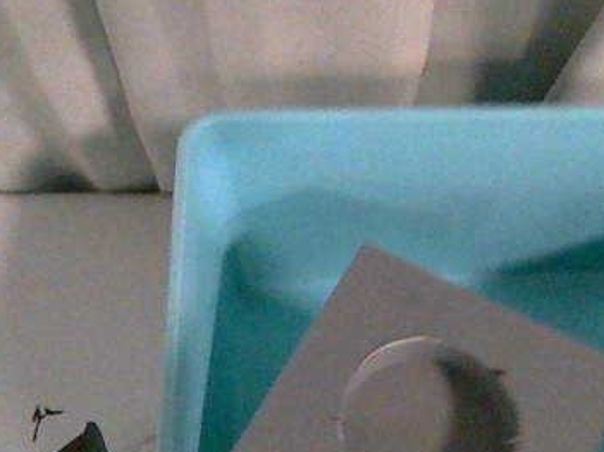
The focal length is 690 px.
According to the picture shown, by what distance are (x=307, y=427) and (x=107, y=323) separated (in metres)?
0.141

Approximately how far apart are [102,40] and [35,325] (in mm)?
129

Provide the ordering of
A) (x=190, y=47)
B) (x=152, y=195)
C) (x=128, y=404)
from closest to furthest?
(x=190, y=47) < (x=128, y=404) < (x=152, y=195)

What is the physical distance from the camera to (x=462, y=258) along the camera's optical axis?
29.8cm

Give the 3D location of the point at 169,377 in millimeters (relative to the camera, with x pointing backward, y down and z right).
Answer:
(-179, 40, -35)

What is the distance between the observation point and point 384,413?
7.73 inches

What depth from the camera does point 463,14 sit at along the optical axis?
0.249 meters

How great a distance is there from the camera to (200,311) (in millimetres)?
214

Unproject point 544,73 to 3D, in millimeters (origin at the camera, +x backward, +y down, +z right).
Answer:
(-275, -60, 95)

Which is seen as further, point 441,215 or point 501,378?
point 441,215

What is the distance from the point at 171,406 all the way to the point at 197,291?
4.5cm

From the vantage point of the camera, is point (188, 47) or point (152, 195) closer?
point (188, 47)

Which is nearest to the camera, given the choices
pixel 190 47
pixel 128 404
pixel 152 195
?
pixel 190 47

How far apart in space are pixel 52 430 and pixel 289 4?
0.188m

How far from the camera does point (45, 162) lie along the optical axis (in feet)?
1.037

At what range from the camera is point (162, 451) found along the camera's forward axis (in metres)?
0.168

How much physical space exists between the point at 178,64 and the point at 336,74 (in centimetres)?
5.5

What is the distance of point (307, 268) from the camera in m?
0.299

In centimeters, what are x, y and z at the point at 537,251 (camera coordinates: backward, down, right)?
(-29.6, 1.1, 10.2)

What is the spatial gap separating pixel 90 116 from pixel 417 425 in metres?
0.179

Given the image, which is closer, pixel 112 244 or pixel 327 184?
pixel 327 184

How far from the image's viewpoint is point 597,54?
246 mm

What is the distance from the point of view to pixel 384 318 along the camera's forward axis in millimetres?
208
